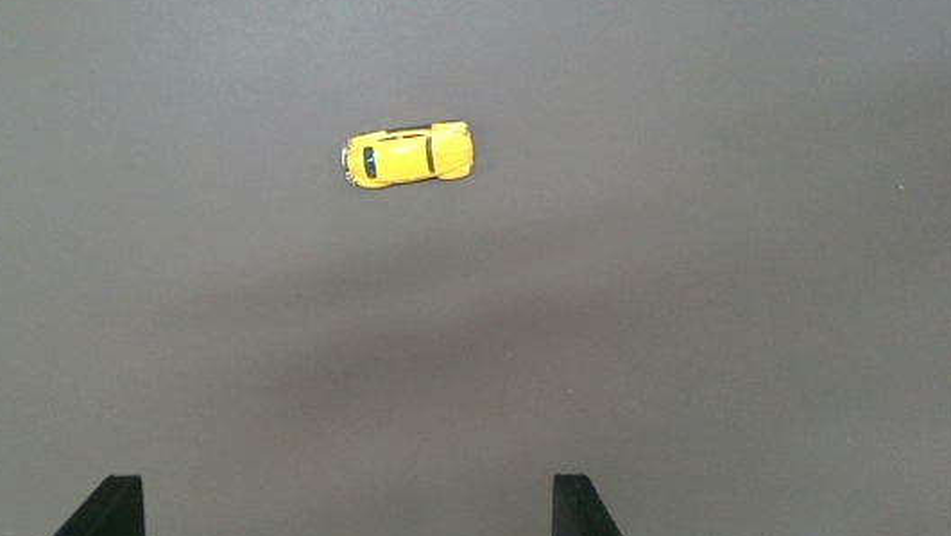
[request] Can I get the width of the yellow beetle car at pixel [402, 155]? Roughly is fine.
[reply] Roughly 5cm.
